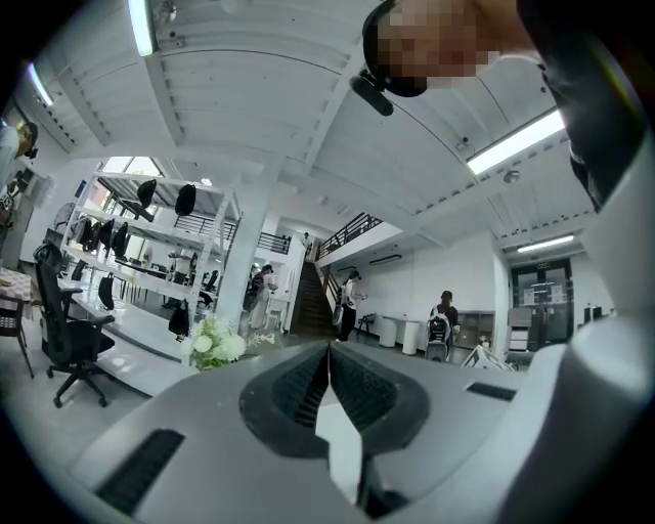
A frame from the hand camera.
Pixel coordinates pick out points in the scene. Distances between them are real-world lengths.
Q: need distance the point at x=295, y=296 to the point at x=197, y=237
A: 258 centimetres
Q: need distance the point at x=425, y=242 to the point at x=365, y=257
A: 166 centimetres
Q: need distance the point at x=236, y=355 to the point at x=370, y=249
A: 345 centimetres
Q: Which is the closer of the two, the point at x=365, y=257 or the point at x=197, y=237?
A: the point at x=197, y=237
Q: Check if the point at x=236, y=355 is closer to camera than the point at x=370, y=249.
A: yes
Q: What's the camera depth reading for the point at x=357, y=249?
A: 371 centimetres
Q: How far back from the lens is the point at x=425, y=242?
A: 305 centimetres
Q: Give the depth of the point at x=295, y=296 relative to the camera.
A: 329 centimetres
